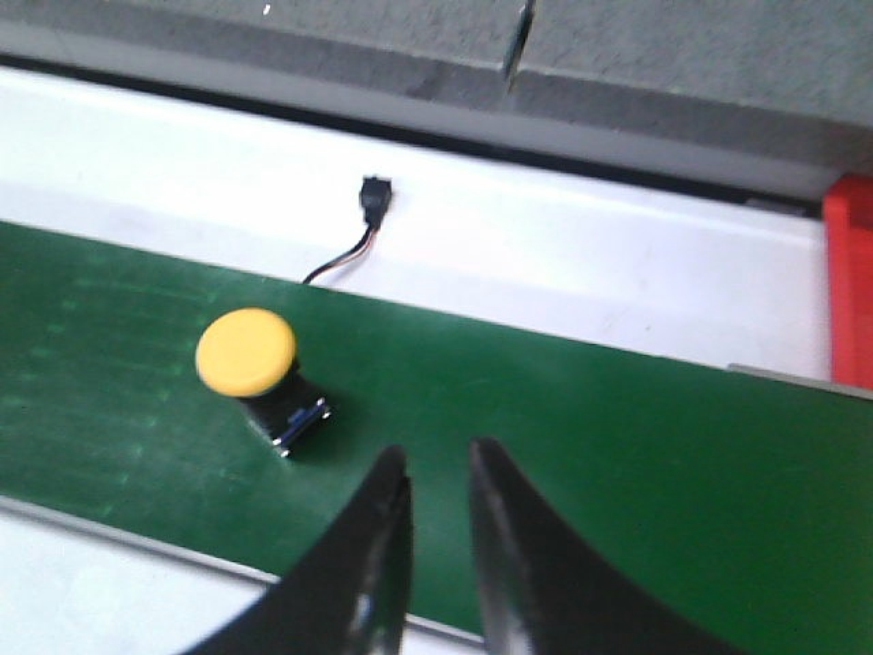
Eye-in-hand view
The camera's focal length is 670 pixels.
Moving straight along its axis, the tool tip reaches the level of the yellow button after 6 inches.
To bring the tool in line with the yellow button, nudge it left.
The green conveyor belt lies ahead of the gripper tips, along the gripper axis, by 6 inches.
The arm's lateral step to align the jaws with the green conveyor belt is 5 inches to the right.
